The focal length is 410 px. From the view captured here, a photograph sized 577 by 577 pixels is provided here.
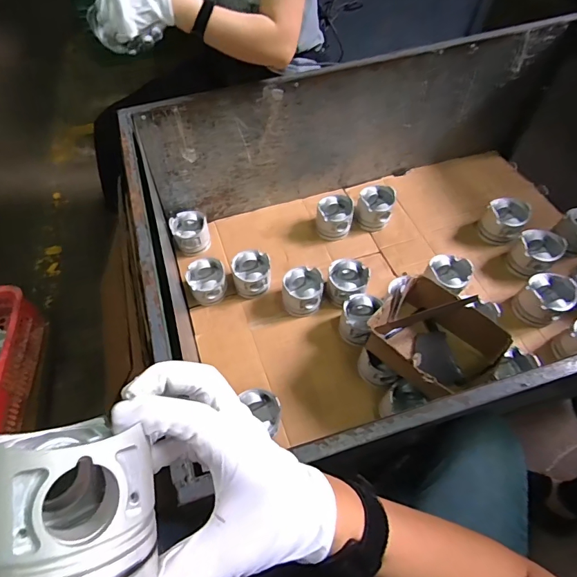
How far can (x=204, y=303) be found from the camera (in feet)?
3.13

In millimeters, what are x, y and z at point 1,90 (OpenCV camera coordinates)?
(-1563, -1078, 2041)

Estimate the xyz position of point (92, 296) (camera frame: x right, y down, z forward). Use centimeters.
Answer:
(-69.1, 2.6, 137.9)

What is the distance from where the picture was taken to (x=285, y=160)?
100.9cm

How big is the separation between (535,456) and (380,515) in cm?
100.1

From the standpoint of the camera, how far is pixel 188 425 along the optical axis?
22.2 cm

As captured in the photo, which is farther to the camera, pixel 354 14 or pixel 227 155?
pixel 354 14

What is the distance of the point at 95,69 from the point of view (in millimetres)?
2065

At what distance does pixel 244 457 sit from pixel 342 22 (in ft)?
5.10

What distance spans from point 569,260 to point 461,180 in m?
0.33

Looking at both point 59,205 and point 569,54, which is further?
point 59,205

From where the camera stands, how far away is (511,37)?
3.073 feet

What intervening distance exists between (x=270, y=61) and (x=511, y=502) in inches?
32.66

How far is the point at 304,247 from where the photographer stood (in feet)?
3.48

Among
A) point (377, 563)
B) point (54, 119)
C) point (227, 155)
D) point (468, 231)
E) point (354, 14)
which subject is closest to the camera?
point (377, 563)

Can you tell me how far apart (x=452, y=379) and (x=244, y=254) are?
50.0 cm

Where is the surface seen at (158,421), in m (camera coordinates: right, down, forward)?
(-0.071, 0.073, 0.219)

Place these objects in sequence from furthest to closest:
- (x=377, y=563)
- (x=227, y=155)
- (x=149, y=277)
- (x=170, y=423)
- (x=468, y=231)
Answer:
(x=468, y=231)
(x=227, y=155)
(x=149, y=277)
(x=377, y=563)
(x=170, y=423)

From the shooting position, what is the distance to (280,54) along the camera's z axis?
77.4 centimetres

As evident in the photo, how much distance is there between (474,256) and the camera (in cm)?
104.8

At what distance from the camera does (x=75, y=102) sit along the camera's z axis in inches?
78.13

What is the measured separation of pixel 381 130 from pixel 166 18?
58.6 cm

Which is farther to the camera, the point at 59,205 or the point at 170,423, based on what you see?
the point at 59,205
